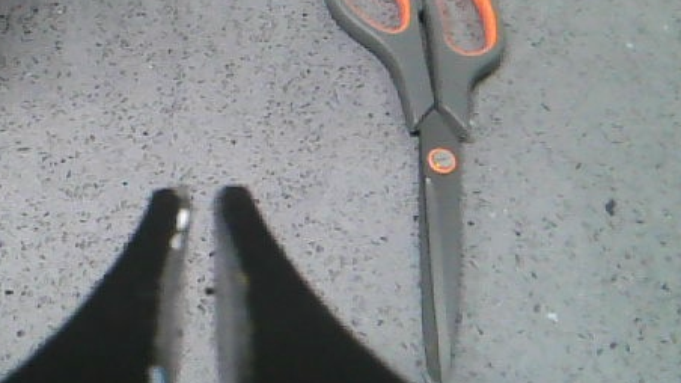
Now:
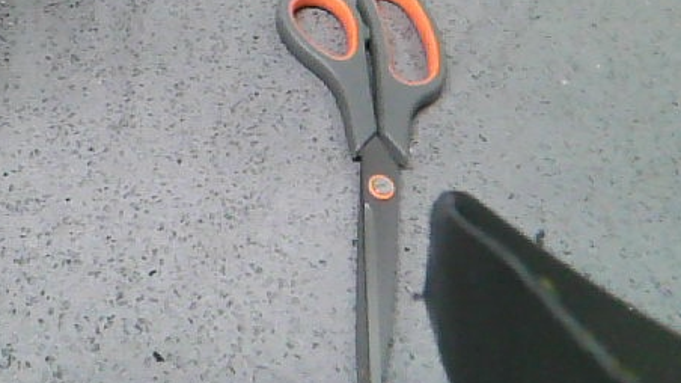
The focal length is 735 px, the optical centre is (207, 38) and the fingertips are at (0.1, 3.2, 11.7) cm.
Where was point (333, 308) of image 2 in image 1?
[397, 285]
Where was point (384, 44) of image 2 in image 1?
[439, 15]
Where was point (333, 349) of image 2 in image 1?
[399, 325]
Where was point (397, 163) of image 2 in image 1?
[457, 136]
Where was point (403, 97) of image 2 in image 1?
[460, 68]
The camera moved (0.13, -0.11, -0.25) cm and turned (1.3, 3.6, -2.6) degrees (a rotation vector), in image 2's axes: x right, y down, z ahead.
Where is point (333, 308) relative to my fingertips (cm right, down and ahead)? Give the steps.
In image 1: (397, 285)
Lens distortion: small
Corrected for the turn = (397, 285) rotated by (-1.3, -3.6, 2.6) degrees = (338, 307)
Shift in x = 338 - 333 = 5 px, too small to triangulate
Depth by eye: about 26.6 cm
Right of the camera = (x - centre x) * depth / focal length = (333 - 207) * 26.6 / 735 = 4.6 cm
Down from the camera = (y - centre y) * depth / focal length = (308 - 38) * 26.6 / 735 = 9.8 cm
From the fingertips = (right, down, depth) - fingertips = (4.6, 9.8, 26.6) - (0.1, 3.2, 11.7) = (4.5, 6.6, 14.9) cm
Would closing now pinch that exact spot? no
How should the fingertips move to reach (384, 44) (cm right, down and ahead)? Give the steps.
In image 1: (439, 15)
Lens distortion: small
Corrected for the turn = (439, 15) rotated by (-1.3, -3.6, 2.6) degrees = (390, 41)
Shift in x = 390 - 384 = 6 px, too small to triangulate
Depth by eye: about 34.1 cm
Right of the camera = (x - centre x) * depth / focal length = (384 - 207) * 34.1 / 735 = 8.2 cm
Down from the camera = (y - centre y) * depth / focal length = (44 - 38) * 34.1 / 735 = 0.3 cm
From the fingertips = (right, down, depth) - fingertips = (8.2, 0.3, 34.1) - (0.1, 3.2, 11.7) = (8.1, -2.9, 22.4) cm
Would closing now pinch that exact spot? no
